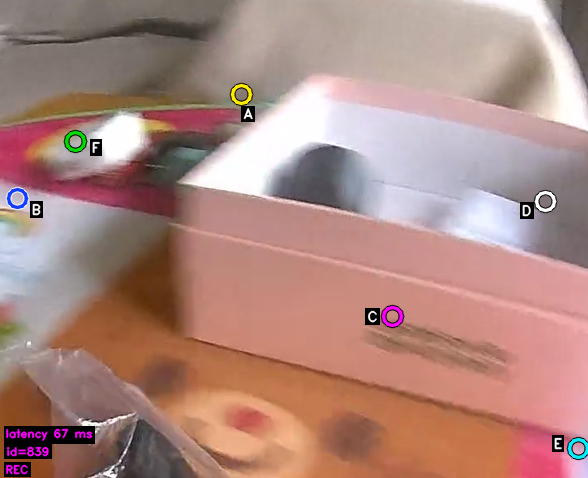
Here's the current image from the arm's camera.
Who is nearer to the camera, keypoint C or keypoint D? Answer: Keypoint C
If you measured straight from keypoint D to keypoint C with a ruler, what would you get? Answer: 20.3 centimetres
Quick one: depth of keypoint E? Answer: 21.3 centimetres
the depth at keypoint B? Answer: 36.7 centimetres
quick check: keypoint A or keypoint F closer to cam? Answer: Keypoint F
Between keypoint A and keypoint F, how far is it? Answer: 21.2 centimetres
